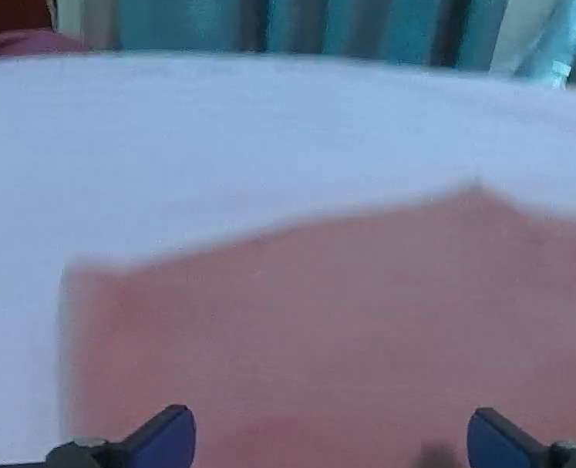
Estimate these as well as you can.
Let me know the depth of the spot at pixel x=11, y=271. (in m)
0.175 meters
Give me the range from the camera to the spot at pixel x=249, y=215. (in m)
0.212 meters
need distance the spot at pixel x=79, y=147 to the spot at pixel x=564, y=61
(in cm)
119.9 centimeters
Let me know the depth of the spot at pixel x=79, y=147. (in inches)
9.8 inches
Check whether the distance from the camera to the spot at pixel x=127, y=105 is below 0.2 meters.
No
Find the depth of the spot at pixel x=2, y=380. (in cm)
14.0 centimeters
